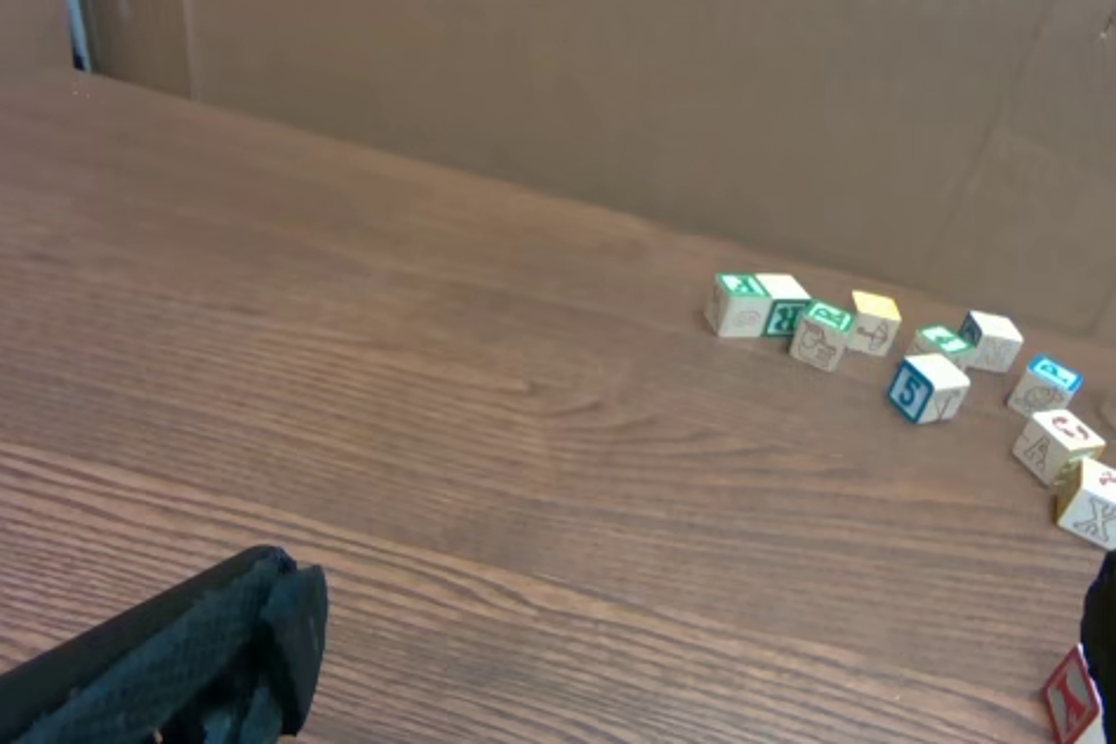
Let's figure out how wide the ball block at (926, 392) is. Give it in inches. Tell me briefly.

1.6 inches or so.

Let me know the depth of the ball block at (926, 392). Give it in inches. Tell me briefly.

The depth is 17.5 inches.

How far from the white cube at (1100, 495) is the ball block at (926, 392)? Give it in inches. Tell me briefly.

It's about 4.1 inches.

